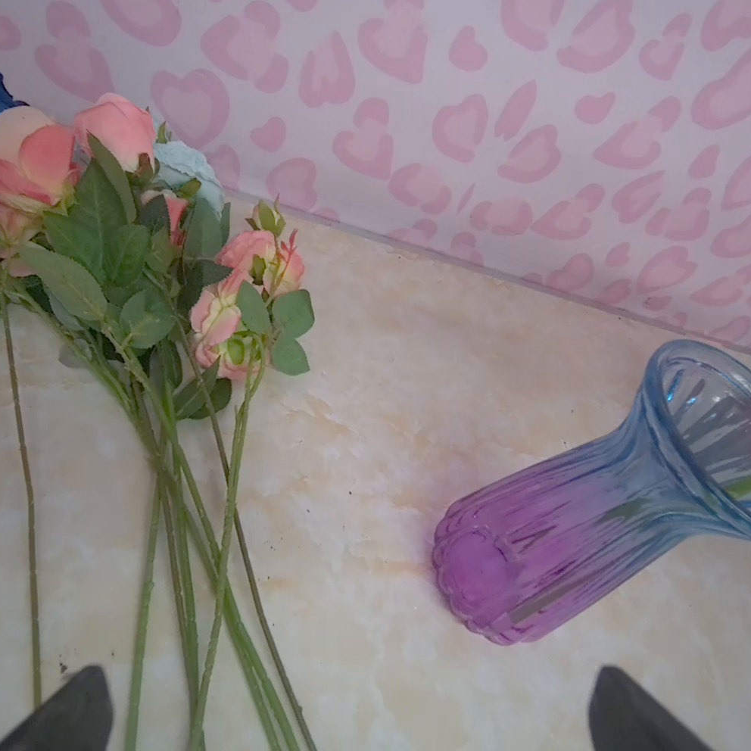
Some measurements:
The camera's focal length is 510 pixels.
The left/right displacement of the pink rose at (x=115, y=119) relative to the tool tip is 156 millimetres to the left.
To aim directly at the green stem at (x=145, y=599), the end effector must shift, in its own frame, down.
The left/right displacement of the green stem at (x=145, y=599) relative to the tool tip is 119 millimetres to the left.
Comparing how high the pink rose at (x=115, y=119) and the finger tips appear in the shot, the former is higher.
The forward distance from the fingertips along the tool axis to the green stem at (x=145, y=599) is 169 millimetres.
